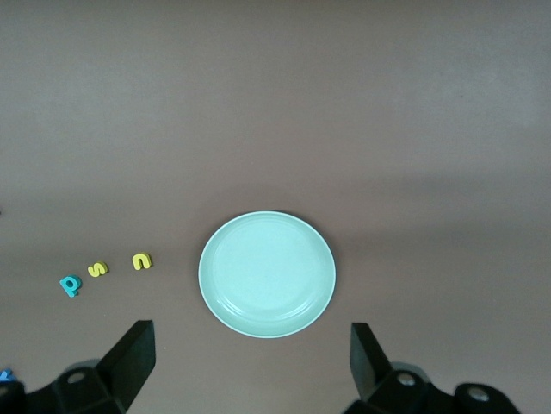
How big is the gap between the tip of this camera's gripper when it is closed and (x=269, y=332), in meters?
0.368

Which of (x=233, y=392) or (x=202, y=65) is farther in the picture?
(x=233, y=392)

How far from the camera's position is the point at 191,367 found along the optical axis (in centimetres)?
54.4

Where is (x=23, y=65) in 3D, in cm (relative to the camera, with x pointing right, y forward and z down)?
(-34.1, 44.4, -19.2)

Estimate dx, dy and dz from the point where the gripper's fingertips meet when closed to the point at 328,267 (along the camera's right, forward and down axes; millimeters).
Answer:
(85, 323, 27)

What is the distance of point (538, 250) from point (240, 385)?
51.2 cm

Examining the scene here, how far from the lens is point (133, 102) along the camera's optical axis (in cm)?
45.4

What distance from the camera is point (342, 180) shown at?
0.475m

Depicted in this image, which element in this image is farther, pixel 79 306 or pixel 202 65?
pixel 79 306

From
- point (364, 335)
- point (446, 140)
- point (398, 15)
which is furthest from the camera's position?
point (446, 140)

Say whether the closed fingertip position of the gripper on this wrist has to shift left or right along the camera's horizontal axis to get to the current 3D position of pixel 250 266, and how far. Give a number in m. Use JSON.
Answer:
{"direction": "left", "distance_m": 0.030}

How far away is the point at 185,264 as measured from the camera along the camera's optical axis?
0.505 metres

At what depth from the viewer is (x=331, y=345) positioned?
0.532m

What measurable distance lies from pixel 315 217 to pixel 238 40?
10.30 inches

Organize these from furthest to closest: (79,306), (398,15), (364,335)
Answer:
(79,306), (398,15), (364,335)

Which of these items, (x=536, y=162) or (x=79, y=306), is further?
(x=79, y=306)

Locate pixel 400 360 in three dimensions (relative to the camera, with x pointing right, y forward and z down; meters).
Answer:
(0.199, 0.536, 0.246)

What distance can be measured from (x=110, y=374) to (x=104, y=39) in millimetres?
461

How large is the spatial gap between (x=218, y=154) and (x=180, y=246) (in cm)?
14.9

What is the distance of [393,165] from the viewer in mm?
470

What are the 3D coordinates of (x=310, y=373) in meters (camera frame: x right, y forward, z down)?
(0.054, 0.543, 0.270)

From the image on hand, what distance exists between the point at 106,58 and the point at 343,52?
12.42 inches

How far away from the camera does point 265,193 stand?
1.575 ft

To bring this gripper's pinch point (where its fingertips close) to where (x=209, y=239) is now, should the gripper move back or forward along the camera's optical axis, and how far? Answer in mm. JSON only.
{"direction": "forward", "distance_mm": 307}

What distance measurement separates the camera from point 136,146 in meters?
0.466

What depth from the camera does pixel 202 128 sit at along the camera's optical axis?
46.1 centimetres

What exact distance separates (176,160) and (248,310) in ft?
0.814
